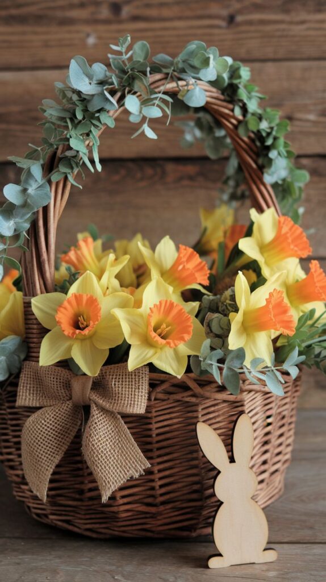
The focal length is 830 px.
### What is the maximum extent of the eucalyptus sprig @ (x=238, y=368) in centimetres? Roughly is fine.
It's 11 cm long.

### I'm about to grab the eucalyptus sprig @ (x=238, y=368). How wide is it in centimetres? Roughly is fine.
Somewhere near 4 cm.

### The basket handle: how long in centimetres? Roughly is fine.
I'd guess 27 cm.

